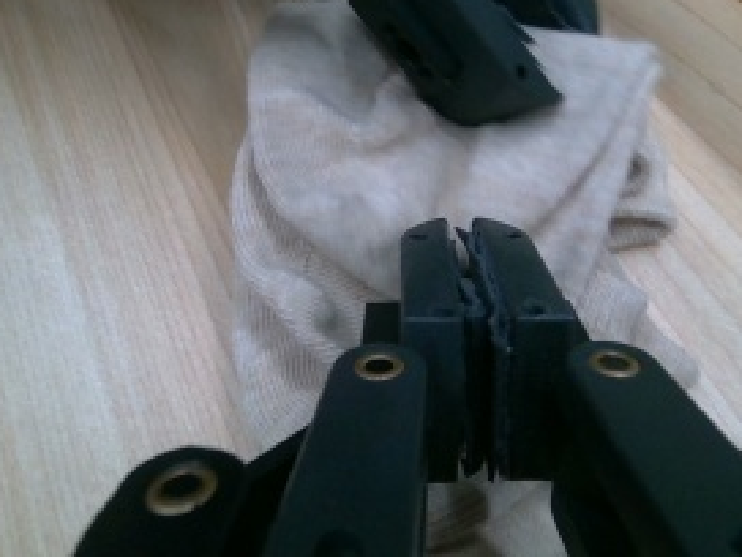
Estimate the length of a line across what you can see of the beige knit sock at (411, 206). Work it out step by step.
Actual span ≈ 9.2 cm
Opposite edges: (236, 229), (664, 175)
Apparent span = sqrt((664 - 236)^2 + (229 - 175)^2) = 431 px
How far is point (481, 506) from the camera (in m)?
0.091
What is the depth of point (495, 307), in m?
0.073
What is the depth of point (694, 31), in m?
0.154
